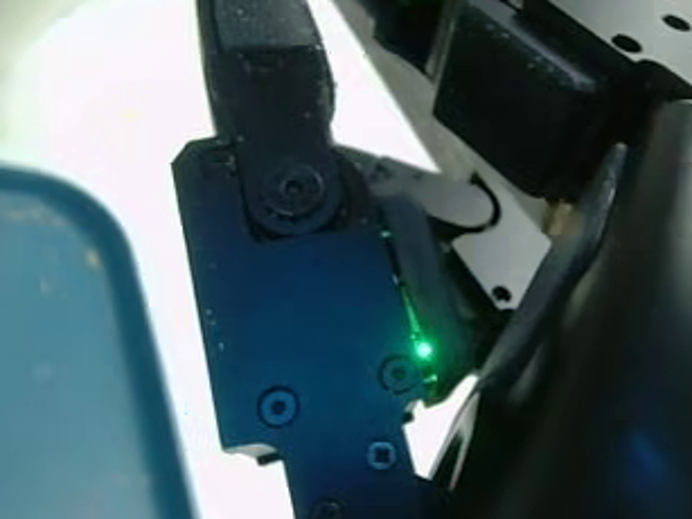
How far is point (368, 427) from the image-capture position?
0.240 ft

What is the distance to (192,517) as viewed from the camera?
0.894 feet

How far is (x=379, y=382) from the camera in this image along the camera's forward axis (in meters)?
0.075

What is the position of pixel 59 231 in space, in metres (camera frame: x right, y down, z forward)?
(-0.112, -0.011, 0.291)

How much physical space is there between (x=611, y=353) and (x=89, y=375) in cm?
24.8

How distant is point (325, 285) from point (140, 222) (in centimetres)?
26.9

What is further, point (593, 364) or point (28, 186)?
point (28, 186)

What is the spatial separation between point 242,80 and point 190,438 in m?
0.231

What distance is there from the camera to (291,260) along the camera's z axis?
7.9 cm

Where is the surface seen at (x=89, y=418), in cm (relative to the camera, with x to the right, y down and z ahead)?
(-9.2, 5.8, 26.3)

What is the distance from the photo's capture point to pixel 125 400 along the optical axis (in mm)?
276

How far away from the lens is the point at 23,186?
0.941 ft

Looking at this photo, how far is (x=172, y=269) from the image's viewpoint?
32.8 cm

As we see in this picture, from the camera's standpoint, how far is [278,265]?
79mm

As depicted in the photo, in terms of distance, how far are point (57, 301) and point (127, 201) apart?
6.9 centimetres

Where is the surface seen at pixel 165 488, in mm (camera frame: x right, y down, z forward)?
(-67, 87, 270)

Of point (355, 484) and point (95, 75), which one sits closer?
point (355, 484)

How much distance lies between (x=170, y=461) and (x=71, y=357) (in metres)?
0.054

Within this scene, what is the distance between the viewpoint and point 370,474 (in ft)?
0.235

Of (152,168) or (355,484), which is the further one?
(152,168)
